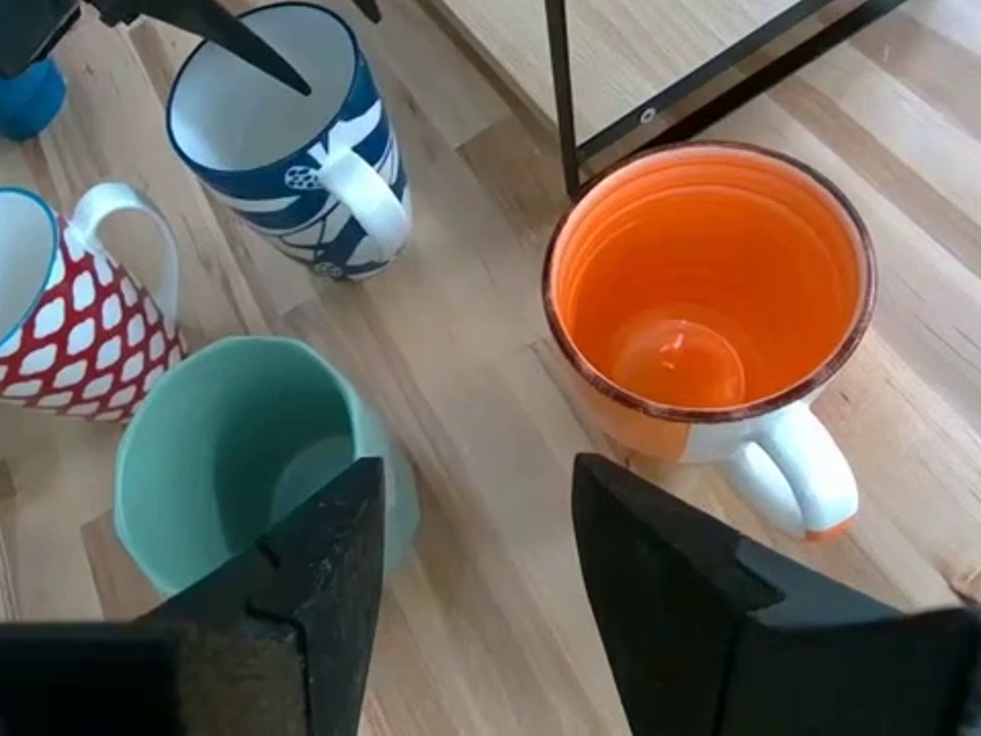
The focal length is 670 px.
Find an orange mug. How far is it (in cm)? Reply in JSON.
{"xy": [709, 265], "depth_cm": 23.3}
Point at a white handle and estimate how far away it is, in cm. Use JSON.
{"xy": [791, 476], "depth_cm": 18.2}
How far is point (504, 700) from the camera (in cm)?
25.5
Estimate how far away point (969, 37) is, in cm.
29.6
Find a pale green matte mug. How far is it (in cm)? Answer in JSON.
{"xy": [254, 421], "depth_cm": 27.0}
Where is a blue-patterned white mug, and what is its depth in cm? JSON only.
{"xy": [328, 175], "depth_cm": 24.4}
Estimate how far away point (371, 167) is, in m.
0.258
